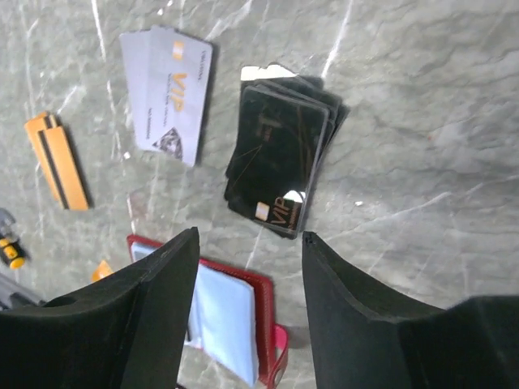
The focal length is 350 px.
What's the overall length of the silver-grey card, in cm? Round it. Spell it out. eight centimetres
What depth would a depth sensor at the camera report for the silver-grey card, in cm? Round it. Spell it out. twenty-five centimetres
